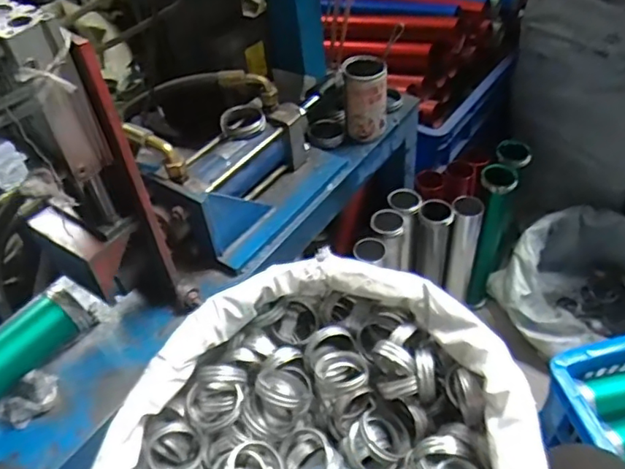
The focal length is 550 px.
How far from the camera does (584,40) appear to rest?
1.009 meters

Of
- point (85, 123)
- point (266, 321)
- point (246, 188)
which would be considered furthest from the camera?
point (246, 188)

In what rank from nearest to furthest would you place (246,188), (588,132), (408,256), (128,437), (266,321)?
(128,437) → (266,321) → (246,188) → (408,256) → (588,132)

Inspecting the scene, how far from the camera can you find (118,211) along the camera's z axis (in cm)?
52.8

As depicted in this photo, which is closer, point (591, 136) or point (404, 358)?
point (404, 358)

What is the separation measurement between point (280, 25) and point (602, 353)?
0.627 metres

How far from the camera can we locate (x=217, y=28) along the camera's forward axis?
842mm

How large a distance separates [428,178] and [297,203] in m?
0.361

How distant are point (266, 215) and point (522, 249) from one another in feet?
1.994

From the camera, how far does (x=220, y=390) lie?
621 millimetres

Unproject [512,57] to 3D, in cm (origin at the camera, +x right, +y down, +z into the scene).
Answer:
(41.9, -37.0, 113.5)

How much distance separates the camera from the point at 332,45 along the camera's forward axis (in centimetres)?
102.7

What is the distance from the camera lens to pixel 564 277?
3.726ft

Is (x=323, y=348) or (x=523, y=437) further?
(x=323, y=348)

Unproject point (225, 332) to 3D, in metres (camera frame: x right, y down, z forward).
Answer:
(-0.095, 0.107, 0.600)

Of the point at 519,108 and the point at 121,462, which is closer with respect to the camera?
the point at 121,462

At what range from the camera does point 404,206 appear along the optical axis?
3.212 ft

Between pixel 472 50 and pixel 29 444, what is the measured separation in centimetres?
101.7

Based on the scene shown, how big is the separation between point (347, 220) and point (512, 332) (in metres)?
0.403

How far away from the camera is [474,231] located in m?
0.943

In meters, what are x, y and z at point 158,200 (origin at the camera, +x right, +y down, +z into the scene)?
(-0.175, -0.039, 0.623)

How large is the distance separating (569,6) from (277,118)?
0.651 meters

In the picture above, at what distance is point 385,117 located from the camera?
0.818 metres
